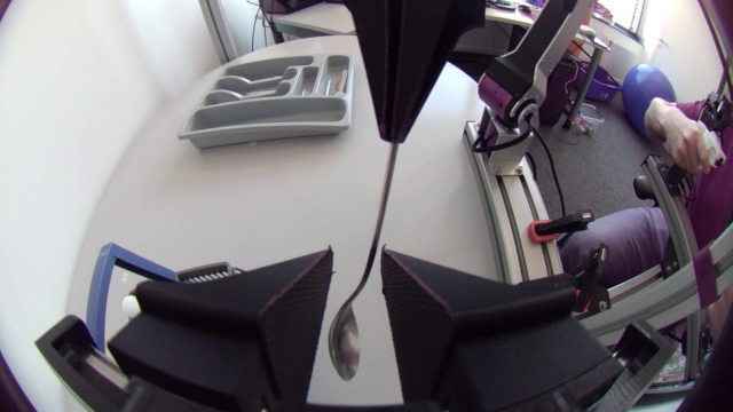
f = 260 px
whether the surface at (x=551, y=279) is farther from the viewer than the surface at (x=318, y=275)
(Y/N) Y
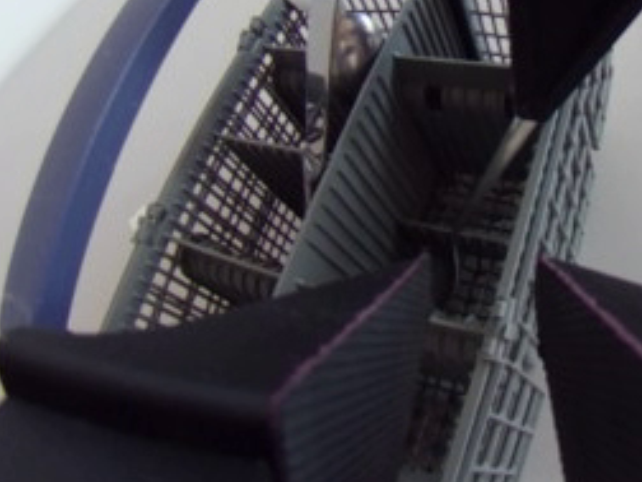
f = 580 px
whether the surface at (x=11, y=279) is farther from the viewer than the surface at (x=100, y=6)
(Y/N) N
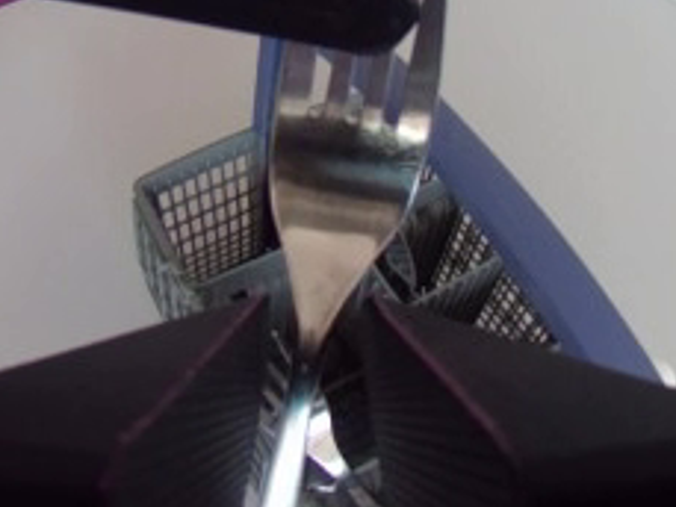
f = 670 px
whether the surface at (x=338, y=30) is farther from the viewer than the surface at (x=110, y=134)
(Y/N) N
